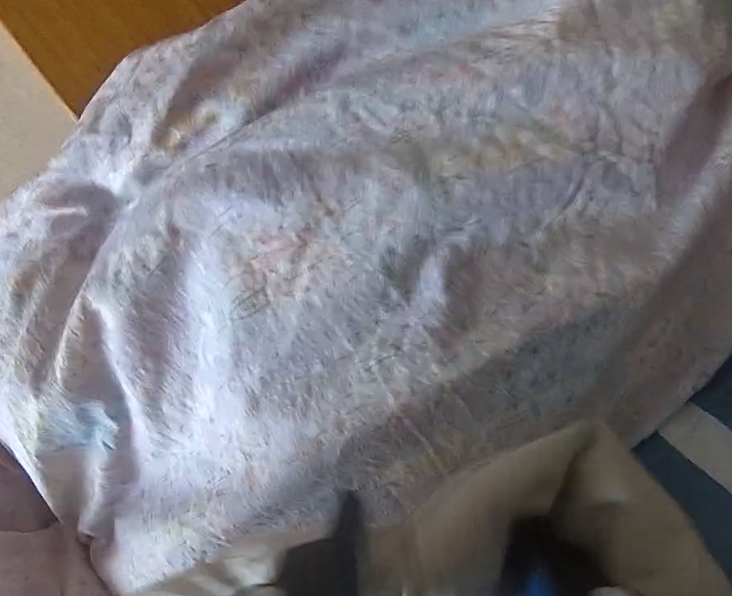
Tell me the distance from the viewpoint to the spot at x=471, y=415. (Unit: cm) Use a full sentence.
From the viewpoint of this photo, the spot at x=471, y=415 is 19.9 cm away.

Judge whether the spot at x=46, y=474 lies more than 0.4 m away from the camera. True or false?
False

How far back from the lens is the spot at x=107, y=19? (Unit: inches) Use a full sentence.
The spot at x=107, y=19 has a depth from the camera of 10.8 in.

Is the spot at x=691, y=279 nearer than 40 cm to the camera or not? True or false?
True

